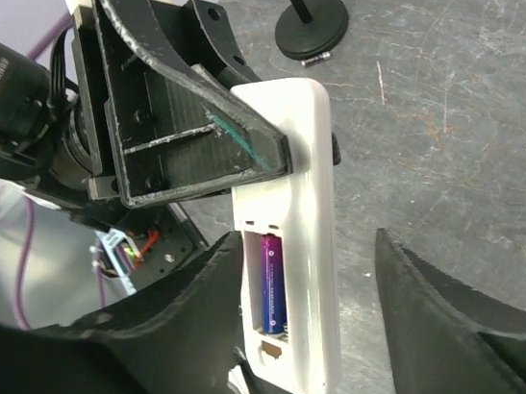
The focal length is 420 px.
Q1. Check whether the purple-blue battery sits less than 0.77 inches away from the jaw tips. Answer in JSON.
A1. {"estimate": false}

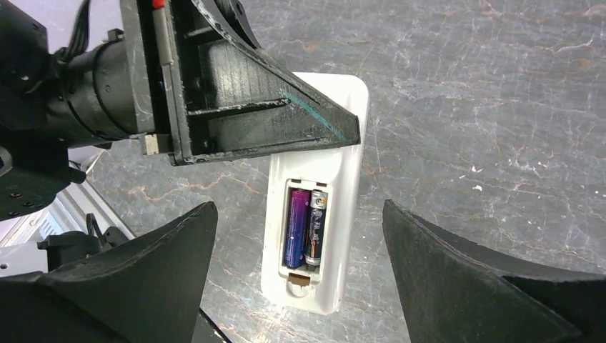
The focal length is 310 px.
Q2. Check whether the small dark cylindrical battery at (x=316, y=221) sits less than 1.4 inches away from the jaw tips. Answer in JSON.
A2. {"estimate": true}

